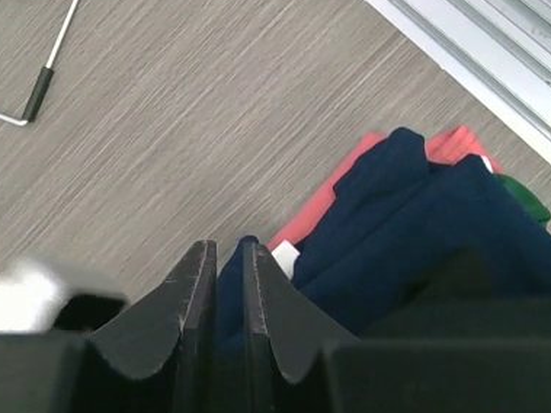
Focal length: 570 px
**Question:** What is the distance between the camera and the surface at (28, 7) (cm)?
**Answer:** About 52.2 centimeters

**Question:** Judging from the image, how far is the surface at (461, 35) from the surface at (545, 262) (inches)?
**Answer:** About 8.0 inches

